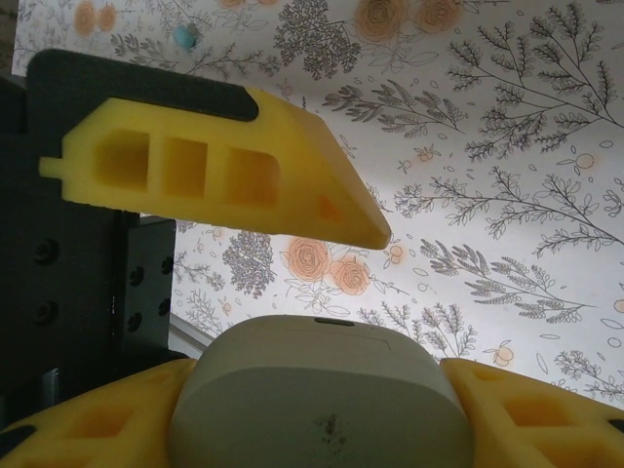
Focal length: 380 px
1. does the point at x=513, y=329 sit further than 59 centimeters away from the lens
No
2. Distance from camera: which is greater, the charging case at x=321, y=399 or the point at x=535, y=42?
The point at x=535, y=42
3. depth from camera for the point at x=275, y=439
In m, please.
0.066 meters
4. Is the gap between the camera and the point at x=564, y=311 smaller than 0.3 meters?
Yes
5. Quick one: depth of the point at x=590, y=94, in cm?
22.6 centimeters
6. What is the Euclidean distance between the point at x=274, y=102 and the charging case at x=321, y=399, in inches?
2.1 inches
